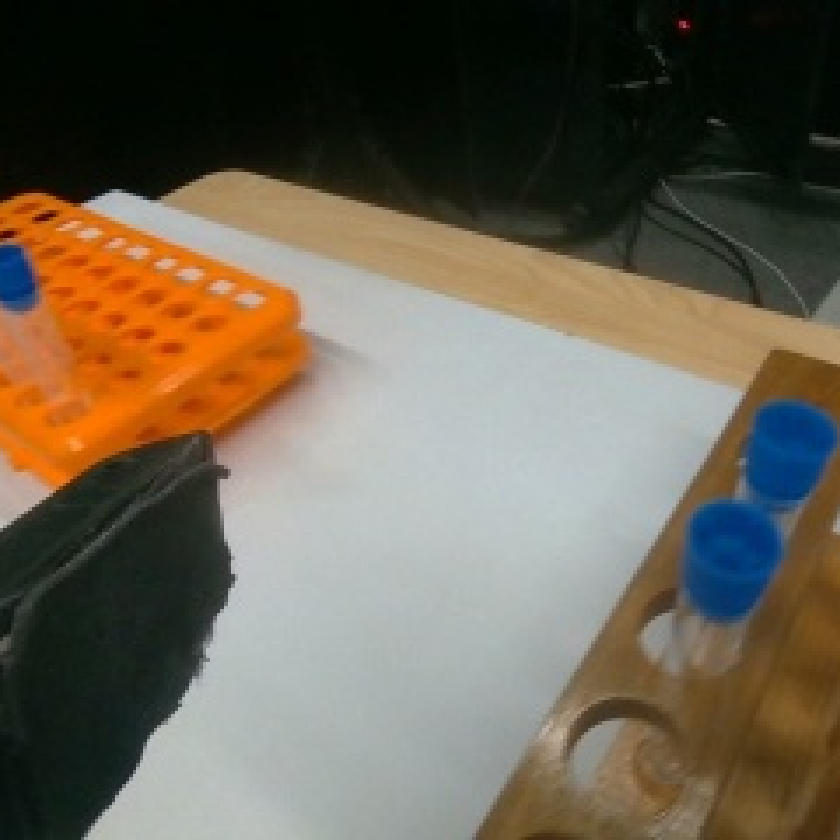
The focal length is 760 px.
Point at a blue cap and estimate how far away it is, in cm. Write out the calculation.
Location: (733, 540)
Opposite edges: (709, 617), (746, 505)
Span in the image = sqrt((746 - 709)**2 + (617 - 505)**2) = 118 px
True span ~ 2.1 cm
Depth = focal length * true span / span in the image = 760 * 2.1 / 118 = 13.5 cm
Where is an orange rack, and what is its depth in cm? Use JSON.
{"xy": [176, 323], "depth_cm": 33.5}
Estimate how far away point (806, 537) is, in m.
0.177
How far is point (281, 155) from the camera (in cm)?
151.5
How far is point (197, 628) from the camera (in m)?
0.080
